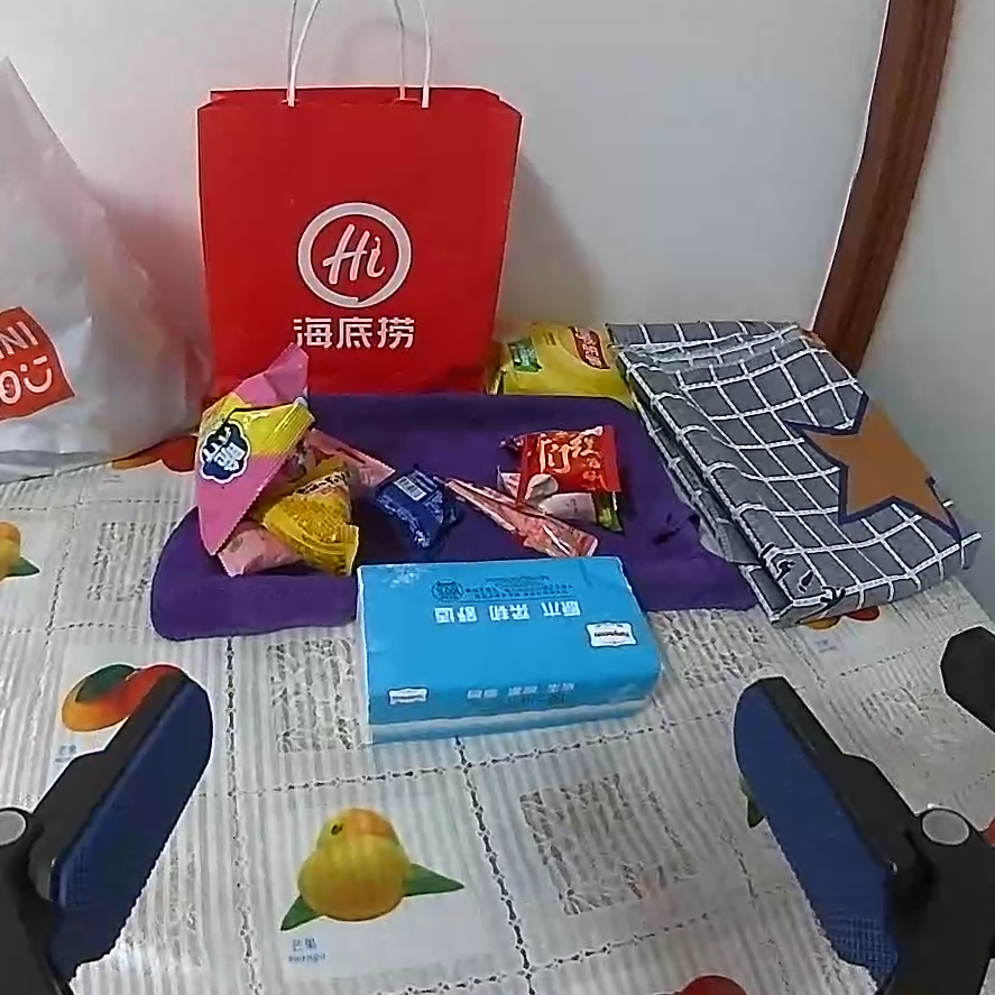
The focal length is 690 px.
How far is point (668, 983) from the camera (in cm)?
25.6
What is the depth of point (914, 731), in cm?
37.6
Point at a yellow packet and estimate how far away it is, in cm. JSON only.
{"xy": [564, 364], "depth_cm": 61.2}
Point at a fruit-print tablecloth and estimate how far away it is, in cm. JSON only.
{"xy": [374, 871], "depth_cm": 29.3}
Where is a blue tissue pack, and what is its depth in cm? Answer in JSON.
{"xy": [503, 652], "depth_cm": 33.9}
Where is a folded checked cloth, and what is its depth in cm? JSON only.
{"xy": [789, 464], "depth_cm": 56.1}
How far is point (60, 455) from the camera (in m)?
0.479
